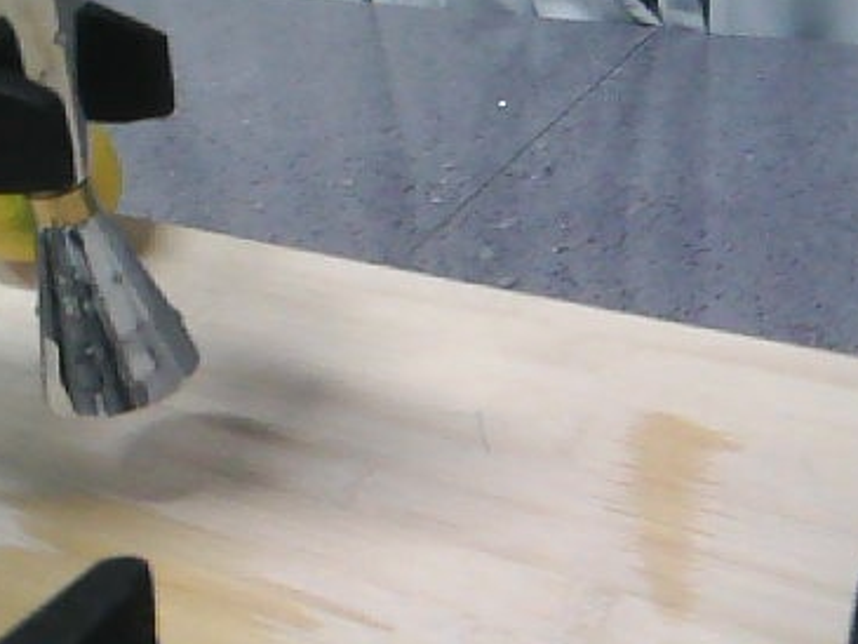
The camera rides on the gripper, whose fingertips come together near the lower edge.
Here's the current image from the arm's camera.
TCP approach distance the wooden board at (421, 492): 16.8 cm.
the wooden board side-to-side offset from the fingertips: 2.4 cm to the left.
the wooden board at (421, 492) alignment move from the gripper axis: 2.4 cm to the left; 7.7 cm down.
